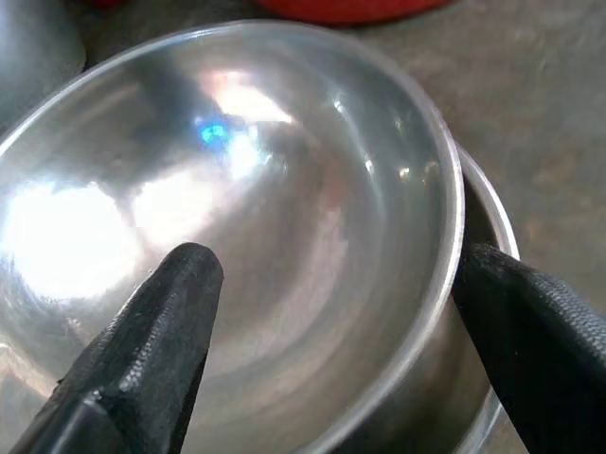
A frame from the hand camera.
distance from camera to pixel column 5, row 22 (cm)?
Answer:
about 22.4 cm
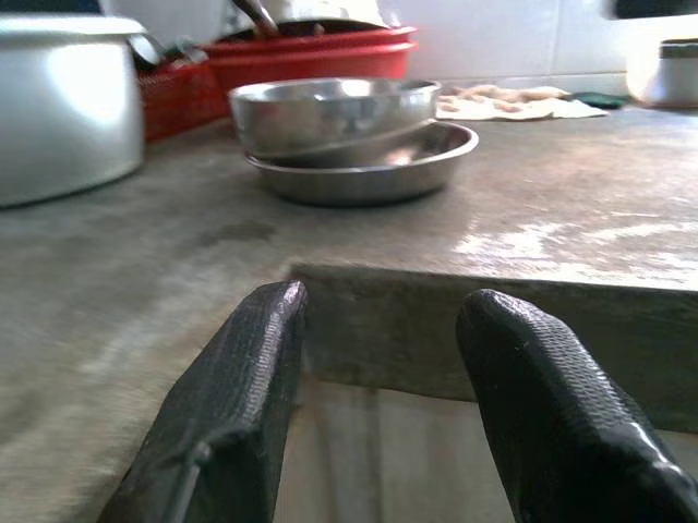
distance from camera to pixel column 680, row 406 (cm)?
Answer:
about 20.1 cm
